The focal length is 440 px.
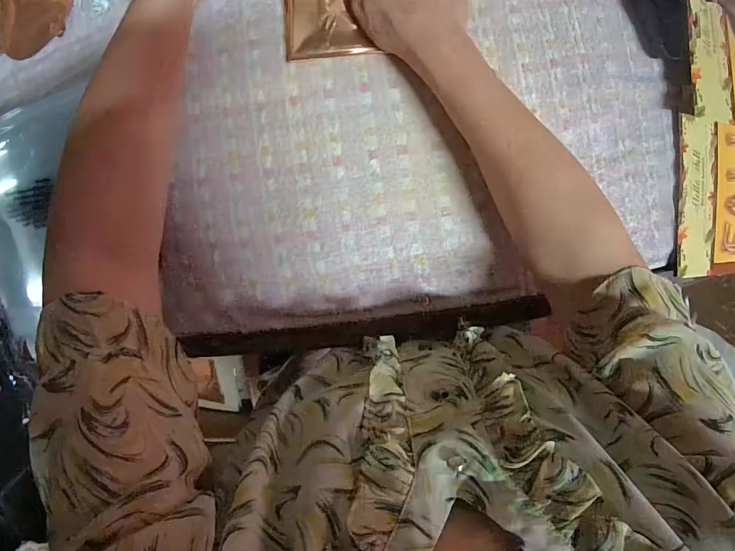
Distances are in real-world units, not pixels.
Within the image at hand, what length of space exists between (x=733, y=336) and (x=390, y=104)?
0.871 meters

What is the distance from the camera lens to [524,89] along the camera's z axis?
0.337 m

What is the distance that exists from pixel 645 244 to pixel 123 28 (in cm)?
46.6

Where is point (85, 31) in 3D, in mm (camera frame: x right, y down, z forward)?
(-283, -226, 313)

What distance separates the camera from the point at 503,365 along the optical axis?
279 mm

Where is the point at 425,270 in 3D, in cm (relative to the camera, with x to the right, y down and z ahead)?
(4.8, -0.4, 36.8)

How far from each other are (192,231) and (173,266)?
0.121ft

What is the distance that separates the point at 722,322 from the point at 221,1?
1048mm

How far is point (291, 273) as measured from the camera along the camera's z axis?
36.7 cm

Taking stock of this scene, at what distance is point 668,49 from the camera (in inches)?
12.38

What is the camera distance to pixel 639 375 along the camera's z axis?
223 mm

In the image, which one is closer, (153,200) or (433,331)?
(153,200)

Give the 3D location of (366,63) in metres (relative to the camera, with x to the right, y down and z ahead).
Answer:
(-0.003, -0.175, 0.333)

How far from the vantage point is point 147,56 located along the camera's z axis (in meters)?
0.222

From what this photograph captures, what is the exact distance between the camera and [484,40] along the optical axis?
0.330 meters

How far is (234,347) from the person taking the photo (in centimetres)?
37.2

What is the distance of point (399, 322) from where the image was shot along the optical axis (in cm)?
37.0

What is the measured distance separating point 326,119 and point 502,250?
18.6 centimetres

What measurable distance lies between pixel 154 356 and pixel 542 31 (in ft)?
1.283
